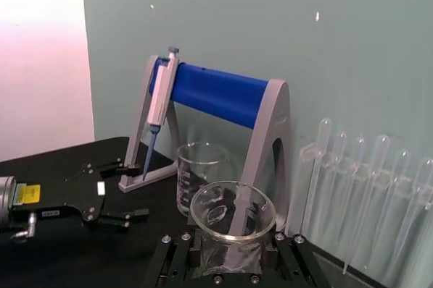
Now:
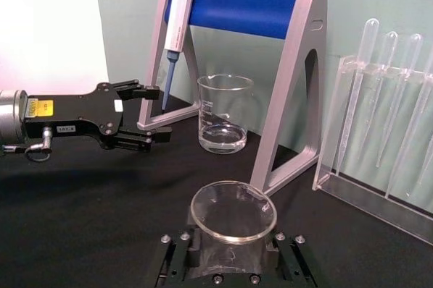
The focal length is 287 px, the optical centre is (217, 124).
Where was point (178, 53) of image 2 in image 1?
[159, 127]
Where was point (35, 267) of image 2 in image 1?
out of view
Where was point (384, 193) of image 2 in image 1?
[343, 265]
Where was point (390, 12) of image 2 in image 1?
[343, 108]
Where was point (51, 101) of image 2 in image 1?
[38, 186]
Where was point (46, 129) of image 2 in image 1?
[32, 216]
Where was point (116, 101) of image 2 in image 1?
[99, 183]
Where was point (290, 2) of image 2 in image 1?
[258, 98]
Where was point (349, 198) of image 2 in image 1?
hidden
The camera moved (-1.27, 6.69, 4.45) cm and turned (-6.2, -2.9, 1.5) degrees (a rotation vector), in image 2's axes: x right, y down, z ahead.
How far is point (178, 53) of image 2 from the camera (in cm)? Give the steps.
Match in image 1: (159, 127)
Lens distortion: small
Without the rotation = (159, 127) rotated by (6.2, 2.9, -1.5) degrees = (173, 97)
Parallax in y = 97 − 53 = 44 px
Pixels from centre = 97 − 124 = -27 px
Depth = (focal length × move down − pixels from centre × move ahead) ÷ parallax = (287 × 6.69 − (-27) × 4.45) ÷ 44 = (1920.03 − (-120.15)) ÷ 44 = 2040.18 ÷ 44 = 46.4 cm
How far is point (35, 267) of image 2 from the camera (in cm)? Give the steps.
Match in image 1: out of view, so can't triangulate
Depth ≈ 27.8 cm
